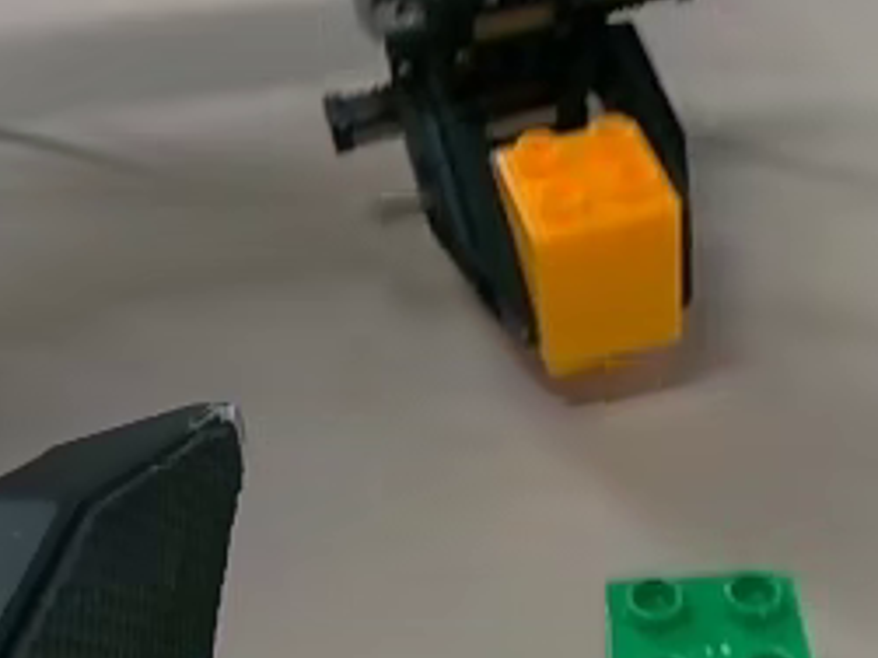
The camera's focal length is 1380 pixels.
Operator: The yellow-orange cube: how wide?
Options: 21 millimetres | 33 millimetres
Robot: 33 millimetres
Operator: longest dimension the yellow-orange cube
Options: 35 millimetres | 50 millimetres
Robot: 50 millimetres
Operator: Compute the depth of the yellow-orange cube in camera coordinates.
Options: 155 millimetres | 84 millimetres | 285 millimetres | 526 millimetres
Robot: 285 millimetres
